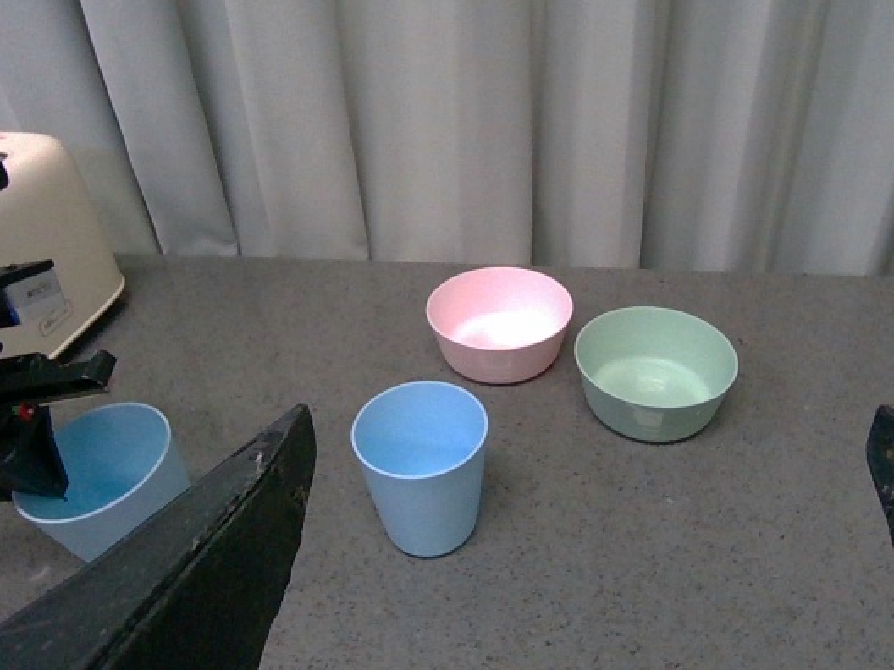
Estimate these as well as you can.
Please estimate how far the blue cup located at x=422, y=432 lies ahead of the gripper tips along its pointing axis. Roughly is fine. Don't use digits.
=> ten inches
how much to nudge the hand left or right for the blue cup located at x=422, y=432
Roughly is fine. Don't use digits.
=> left by three inches
What vertical jog, in the gripper frame, puts the fingertips in line with the blue cup located at x=422, y=432? Roughly is fine. Don't use digits.
=> down by nine inches
